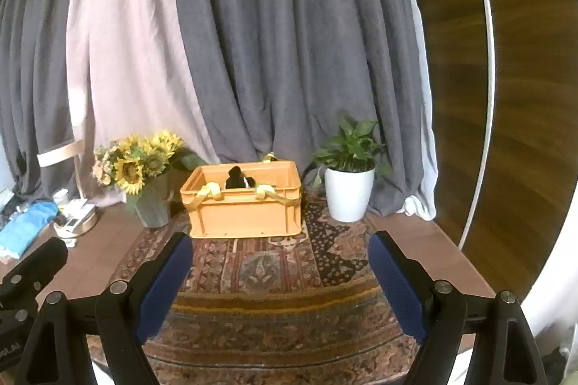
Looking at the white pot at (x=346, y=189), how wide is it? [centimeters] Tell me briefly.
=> The width of the white pot at (x=346, y=189) is 12.1 centimeters.
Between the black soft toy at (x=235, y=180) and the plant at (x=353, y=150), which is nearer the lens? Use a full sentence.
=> From the camera's viewpoint, the closer of the plant at (x=353, y=150) and the black soft toy at (x=235, y=180) is the plant.
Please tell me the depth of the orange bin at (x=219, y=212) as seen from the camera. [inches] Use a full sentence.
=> The orange bin at (x=219, y=212) lies at roughly 24.1 inches from the camera.
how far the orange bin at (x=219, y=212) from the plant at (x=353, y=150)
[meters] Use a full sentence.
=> The plant at (x=353, y=150) lies at a distance from the orange bin at (x=219, y=212) of about 0.363 meters.
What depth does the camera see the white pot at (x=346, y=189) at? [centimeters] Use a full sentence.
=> Along the camera's viewing axis, the white pot at (x=346, y=189) is 64.3 centimeters out.
